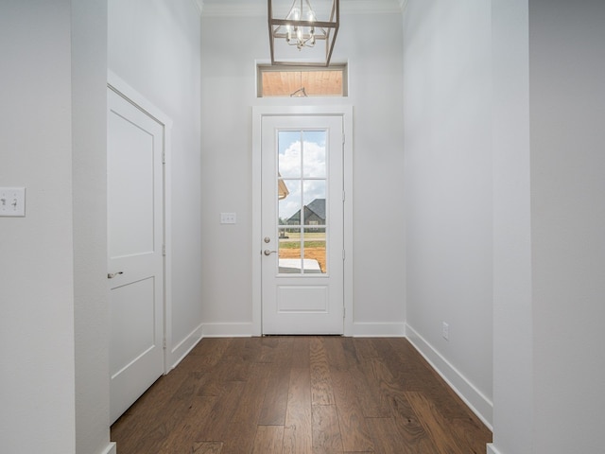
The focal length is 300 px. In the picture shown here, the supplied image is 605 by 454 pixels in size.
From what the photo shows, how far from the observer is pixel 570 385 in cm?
111

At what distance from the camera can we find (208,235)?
304 centimetres

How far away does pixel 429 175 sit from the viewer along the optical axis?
8.02ft

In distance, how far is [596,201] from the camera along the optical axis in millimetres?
1106

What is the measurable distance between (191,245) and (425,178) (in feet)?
7.04

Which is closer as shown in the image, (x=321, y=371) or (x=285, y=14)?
(x=321, y=371)

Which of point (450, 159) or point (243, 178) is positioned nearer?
point (450, 159)

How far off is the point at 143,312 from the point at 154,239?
1.63 ft

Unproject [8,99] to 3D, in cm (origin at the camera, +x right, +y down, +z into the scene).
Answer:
(-111, -48, 113)

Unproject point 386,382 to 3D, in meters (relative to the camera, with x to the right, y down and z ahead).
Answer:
(0.58, 1.08, 2.09)

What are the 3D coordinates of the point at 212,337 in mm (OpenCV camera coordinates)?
(-900, 1098, 3004)

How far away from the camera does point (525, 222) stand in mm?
1136

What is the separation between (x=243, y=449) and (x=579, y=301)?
158 centimetres

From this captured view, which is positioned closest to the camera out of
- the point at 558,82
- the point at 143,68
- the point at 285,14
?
the point at 558,82

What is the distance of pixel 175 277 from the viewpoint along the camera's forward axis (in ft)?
7.99

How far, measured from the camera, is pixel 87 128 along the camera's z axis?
4.02 feet

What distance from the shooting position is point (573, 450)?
3.64 feet

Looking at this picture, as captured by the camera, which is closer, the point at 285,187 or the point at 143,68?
the point at 143,68

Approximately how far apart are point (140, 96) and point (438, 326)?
104 inches

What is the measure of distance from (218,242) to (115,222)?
1.37 metres

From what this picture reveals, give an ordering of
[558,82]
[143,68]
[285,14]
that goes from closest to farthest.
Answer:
[558,82] → [143,68] → [285,14]

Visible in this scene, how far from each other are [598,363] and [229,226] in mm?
2713

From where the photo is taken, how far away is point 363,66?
302cm
